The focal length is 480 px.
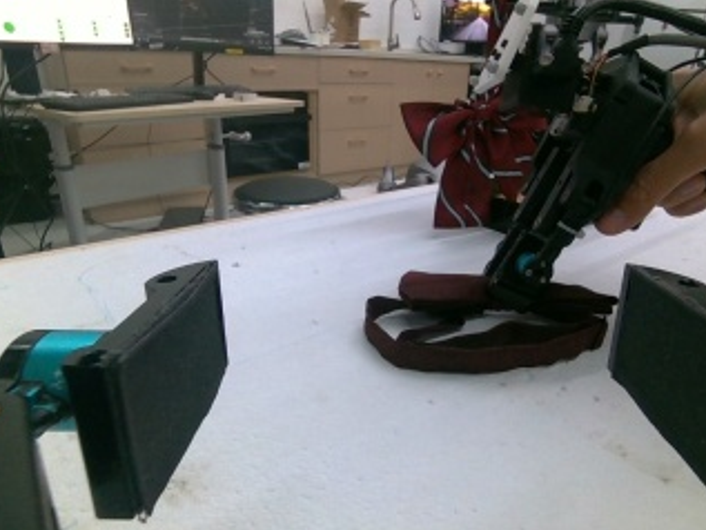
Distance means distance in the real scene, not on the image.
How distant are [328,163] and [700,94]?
9.327 feet

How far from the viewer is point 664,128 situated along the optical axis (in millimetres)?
223

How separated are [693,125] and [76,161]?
2.22 metres

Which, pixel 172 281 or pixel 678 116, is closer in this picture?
pixel 172 281

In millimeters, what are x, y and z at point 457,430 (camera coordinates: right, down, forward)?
(42, 66, 191)

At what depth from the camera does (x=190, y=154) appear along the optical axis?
1.90 meters

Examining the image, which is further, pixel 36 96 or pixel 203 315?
pixel 36 96

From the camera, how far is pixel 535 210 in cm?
26.1

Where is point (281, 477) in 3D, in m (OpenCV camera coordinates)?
(-0.025, 0.074, 0.168)

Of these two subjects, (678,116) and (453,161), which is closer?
(678,116)

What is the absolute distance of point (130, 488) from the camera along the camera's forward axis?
0.219 ft

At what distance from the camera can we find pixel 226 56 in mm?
2368

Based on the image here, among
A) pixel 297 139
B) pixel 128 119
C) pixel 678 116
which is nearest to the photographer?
pixel 678 116

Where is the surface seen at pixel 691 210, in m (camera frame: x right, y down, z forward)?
(0.188, -0.030, 0.259)

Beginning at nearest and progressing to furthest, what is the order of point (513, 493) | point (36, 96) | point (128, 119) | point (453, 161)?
point (513, 493) → point (453, 161) → point (128, 119) → point (36, 96)

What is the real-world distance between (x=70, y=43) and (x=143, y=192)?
55.3 cm

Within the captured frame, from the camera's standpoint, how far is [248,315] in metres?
0.28

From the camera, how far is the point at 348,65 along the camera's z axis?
2840mm

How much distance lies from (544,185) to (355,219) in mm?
210

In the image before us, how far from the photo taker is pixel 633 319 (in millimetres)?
90

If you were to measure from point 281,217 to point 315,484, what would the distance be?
30.6 centimetres

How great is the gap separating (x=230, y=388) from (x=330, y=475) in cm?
6.8

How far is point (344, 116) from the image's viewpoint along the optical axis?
116.05 inches
